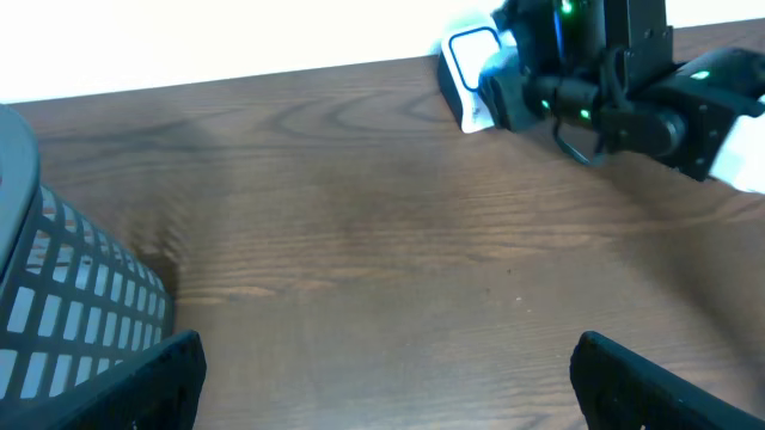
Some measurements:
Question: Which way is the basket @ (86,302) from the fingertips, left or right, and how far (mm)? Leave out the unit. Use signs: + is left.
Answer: 224

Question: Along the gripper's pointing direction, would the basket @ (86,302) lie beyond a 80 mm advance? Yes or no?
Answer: Yes

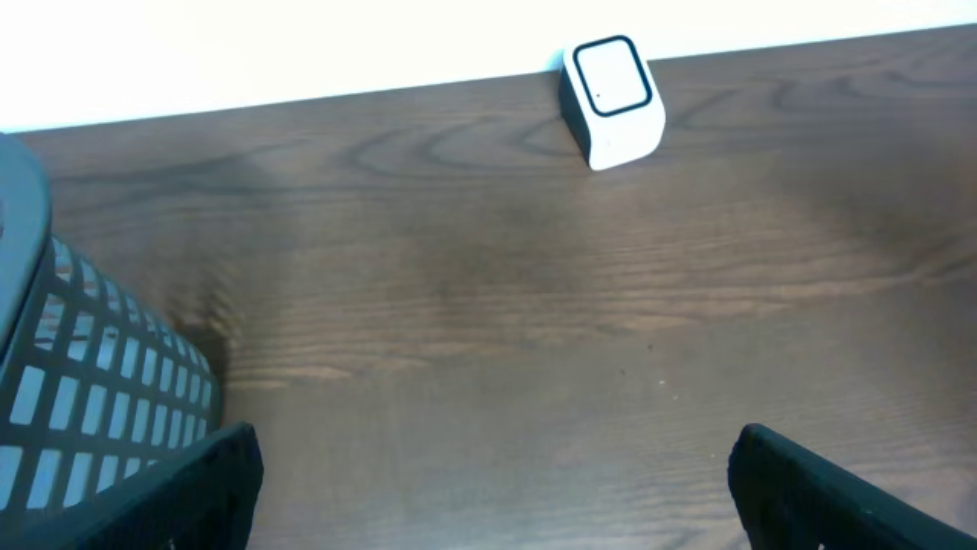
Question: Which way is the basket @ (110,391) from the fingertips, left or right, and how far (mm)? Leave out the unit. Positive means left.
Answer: 224

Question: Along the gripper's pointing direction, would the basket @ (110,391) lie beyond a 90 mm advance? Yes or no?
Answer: Yes

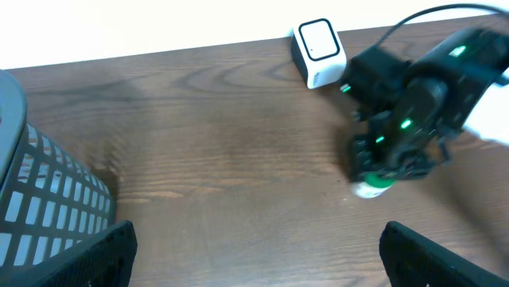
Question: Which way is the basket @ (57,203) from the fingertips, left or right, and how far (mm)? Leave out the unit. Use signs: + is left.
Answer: 224

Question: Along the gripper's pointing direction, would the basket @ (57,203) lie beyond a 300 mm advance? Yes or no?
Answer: No

